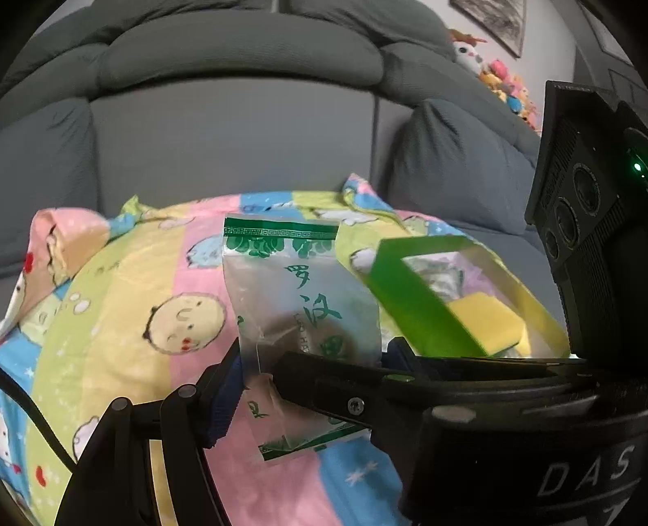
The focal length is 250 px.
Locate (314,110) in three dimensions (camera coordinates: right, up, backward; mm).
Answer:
(-22, 381, -544)

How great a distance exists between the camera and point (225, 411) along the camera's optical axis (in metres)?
0.074

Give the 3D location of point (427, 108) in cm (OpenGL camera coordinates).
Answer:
(25.4, 38.4, -49.8)

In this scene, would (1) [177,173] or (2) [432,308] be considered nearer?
(2) [432,308]

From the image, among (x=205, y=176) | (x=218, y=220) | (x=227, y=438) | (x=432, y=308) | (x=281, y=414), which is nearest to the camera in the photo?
(x=281, y=414)

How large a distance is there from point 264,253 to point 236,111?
1.730 feet

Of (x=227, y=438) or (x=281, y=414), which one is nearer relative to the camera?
(x=281, y=414)

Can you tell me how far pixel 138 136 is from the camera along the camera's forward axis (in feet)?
1.341

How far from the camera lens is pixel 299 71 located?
474 mm

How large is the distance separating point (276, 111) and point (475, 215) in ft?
1.917

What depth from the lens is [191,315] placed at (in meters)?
0.266

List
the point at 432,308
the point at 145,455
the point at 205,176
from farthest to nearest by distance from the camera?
1. the point at 205,176
2. the point at 432,308
3. the point at 145,455

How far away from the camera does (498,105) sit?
65.5 centimetres

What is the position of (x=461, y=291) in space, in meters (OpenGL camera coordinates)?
(0.189, -0.037, -0.308)

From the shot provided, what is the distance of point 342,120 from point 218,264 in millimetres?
484

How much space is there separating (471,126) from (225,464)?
79.9cm

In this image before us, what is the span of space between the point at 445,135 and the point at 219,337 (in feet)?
2.007

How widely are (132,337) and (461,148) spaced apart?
71.8cm

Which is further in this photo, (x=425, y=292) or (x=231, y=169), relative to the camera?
(x=231, y=169)

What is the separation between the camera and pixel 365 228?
492 millimetres

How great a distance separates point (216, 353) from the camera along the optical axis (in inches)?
9.14

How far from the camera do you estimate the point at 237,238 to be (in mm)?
119

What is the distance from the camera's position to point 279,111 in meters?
0.516
